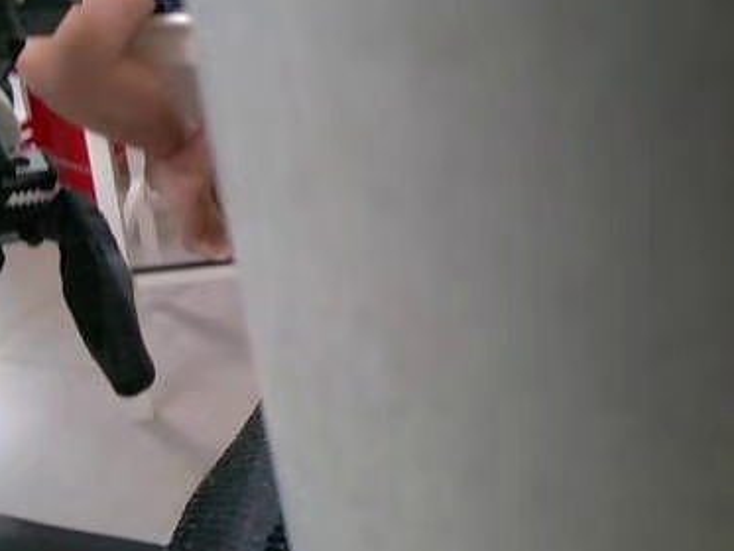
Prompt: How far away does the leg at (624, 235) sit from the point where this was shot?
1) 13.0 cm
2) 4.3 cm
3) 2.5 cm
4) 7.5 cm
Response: 2)

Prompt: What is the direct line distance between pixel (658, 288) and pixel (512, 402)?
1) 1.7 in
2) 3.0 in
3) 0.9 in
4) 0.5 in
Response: 4)

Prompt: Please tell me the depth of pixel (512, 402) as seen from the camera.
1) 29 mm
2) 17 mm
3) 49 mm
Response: 3)

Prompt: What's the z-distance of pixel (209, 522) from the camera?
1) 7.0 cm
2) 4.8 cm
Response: 1)

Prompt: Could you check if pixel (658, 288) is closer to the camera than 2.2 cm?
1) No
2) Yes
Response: 1)

